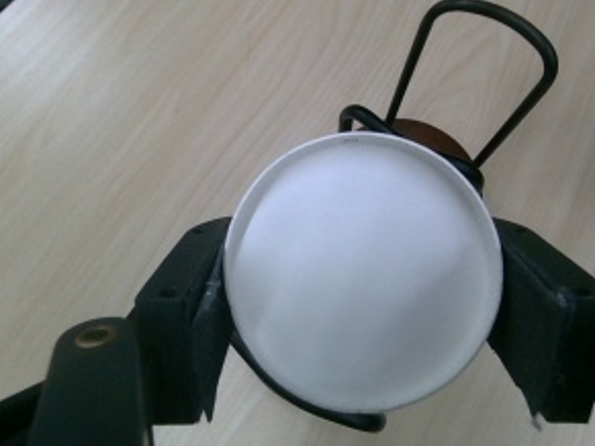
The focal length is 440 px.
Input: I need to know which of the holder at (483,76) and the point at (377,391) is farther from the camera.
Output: The farther one is the holder at (483,76).
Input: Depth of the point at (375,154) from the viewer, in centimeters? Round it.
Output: About 8 cm.
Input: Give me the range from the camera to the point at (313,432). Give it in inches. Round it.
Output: About 10 in.
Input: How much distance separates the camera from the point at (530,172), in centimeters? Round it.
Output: I'd say 31 cm.
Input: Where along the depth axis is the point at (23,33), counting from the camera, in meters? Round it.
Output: 0.35 m, roughly.
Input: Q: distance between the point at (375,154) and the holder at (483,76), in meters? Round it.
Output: Roughly 0.30 m.
